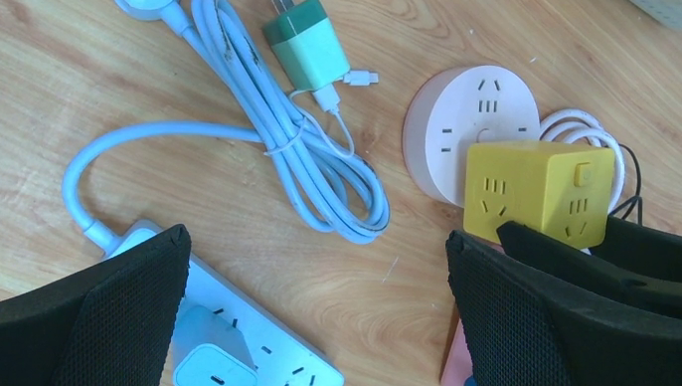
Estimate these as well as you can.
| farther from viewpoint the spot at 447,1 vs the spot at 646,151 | the spot at 646,151 |
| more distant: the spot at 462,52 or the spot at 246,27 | the spot at 462,52 |
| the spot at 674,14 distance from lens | 35.1 cm |
